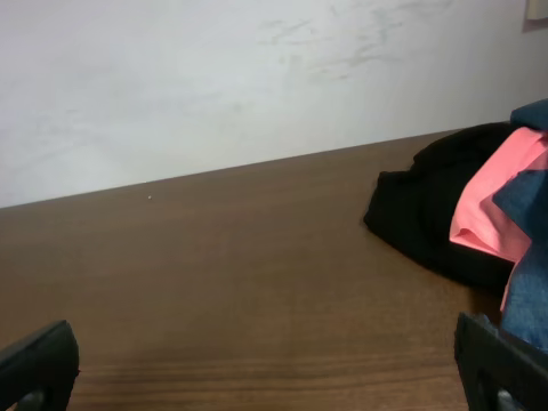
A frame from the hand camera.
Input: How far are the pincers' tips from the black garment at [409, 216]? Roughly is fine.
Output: 315 mm
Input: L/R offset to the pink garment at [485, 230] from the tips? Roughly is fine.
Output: right: 185 mm
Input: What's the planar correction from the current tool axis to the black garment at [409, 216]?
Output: right: 154 mm, down: 92 mm
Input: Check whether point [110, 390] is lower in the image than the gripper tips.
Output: yes
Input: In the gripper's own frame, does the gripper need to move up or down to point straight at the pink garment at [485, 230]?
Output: down
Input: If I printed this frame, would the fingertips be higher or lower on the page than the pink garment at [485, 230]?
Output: lower
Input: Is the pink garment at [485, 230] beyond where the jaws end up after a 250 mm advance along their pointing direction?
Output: no
